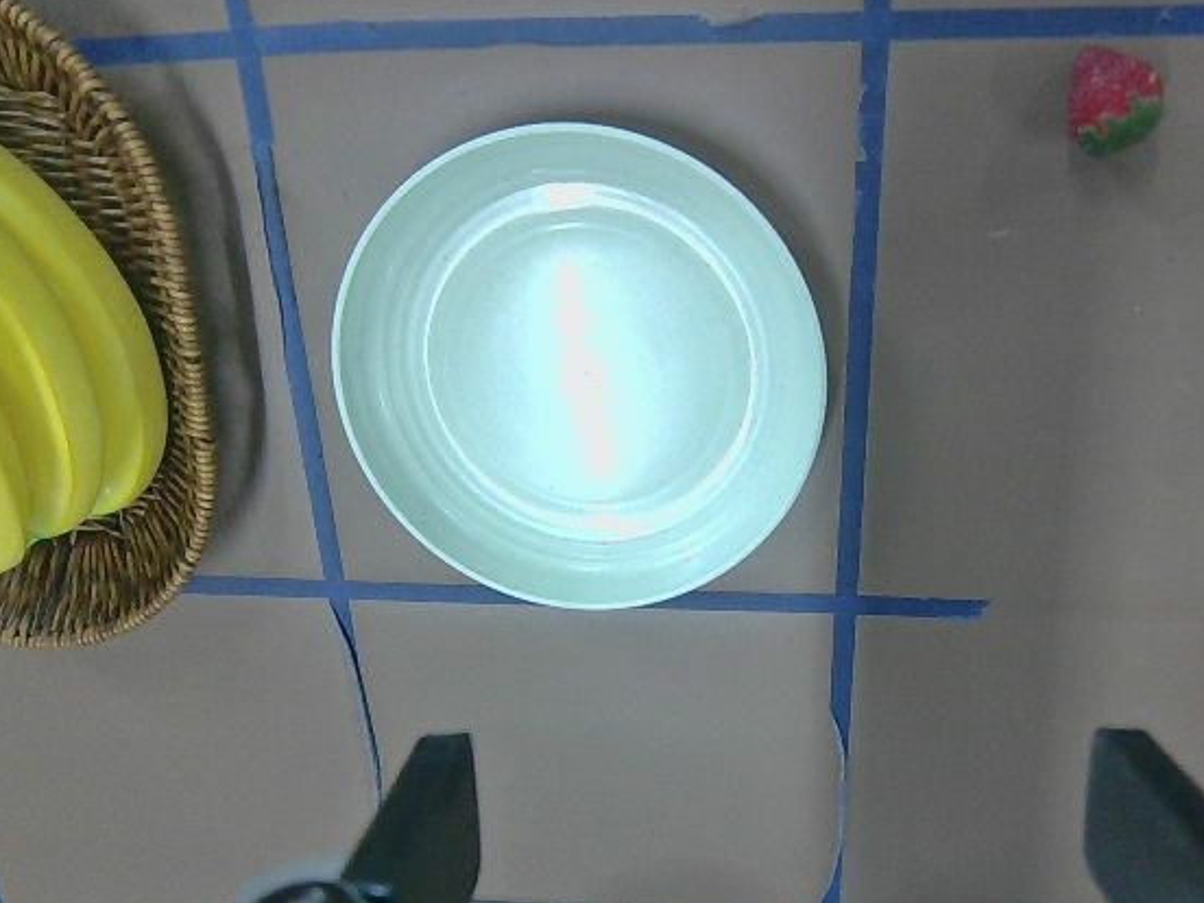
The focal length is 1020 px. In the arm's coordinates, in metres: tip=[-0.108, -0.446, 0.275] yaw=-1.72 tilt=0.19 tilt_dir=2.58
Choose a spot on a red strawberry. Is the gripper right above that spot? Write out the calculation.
Red strawberry: at (1117, 90)
Where the gripper would land: (799, 361)
Error right in the picture ≈ 0.106 m
Error up in the picture ≈ 0.097 m
Picture right, in the arm's axes = (cos(yaw), sin(yaw)) = (cos(-1.72), sin(-1.72)) = (-0.149, -0.989)
Picture up, in the arm's axes = (-sin(yaw), cos(yaw)) = (0.989, -0.149)
Move = error right · picture right + error up · picture up = 0.106 · (-0.149, -0.989) + 0.097 · (0.989, -0.149) = (0.080, -0.119) m
Target = tip + move = (-0.108, -0.446) + (0.080, -0.119) = (-0.028, -0.565) m
Length of the move = √(0.080² + (-0.119)²) = 0.143 m
Lined up (within 0.02 m)? 0.143 ≥ 0.02, so no
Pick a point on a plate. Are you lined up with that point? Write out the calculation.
Plate: at (581, 352)
Where the gripper would land: (799, 361)
Error right in the picture ≈ -0.088 m
Error up in the picture ≈ 0.001 m
Picture right, in the arm's axes = (cos(yaw), sin(yaw)) = (cos(-1.72), sin(-1.72)) = (-0.149, -0.989)
Picture up, in the arm's axes = (-sin(yaw), cos(yaw)) = (0.989, -0.149)
Move = error right · picture right + error up · picture up = -0.088 · (-0.149, -0.989) + 0.001 · (0.989, -0.149) = (0.014, 0.087) m
Target = tip + move = (-0.108, -0.446) + (0.014, 0.087) = (-0.094, -0.359) m
Length of the move = √(0.014² + 0.087²) = 0.088 m
Lined up (within 0.02 m)? 0.088 ≥ 0.02, so no
